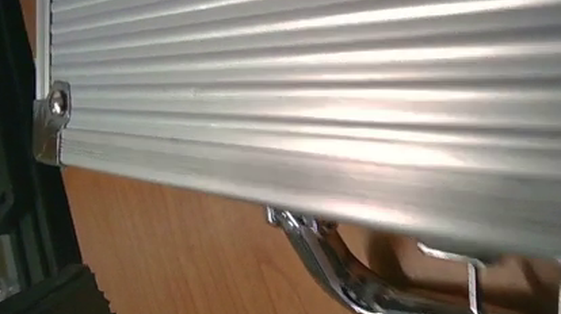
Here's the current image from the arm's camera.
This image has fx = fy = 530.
**Question:** In photo terms, if a rope tied to the chrome latch at x=474, y=290 is pulled leftwards, does the chrome latch at x=474, y=290 move toward the centre or away from the centre?
**Answer:** toward the centre

**Question:** Sweeping sideways from the photo's centre, which direction gets you to the chrome latch at x=474, y=290 before you hit the edge, left or right?
**Answer:** right

